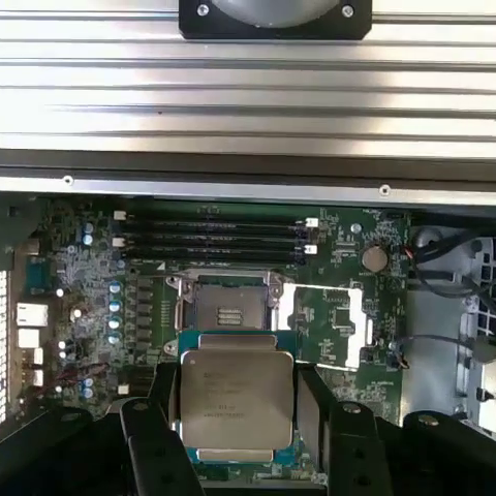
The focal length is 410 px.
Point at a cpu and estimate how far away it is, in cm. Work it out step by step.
Pixel: (236, 402)
Opposite edges: (234, 460), (239, 335)
Size in pixels = √((239 − 234)² + (460 − 335)²) = 125 px
Actual size ≈ 4.8 cm
Distance from the camera = focal length × actual size / size in pixels = 410 × 4.8 / 125 = 15.7 cm
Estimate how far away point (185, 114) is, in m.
0.177
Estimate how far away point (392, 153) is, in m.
0.177
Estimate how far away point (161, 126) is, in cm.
17.8
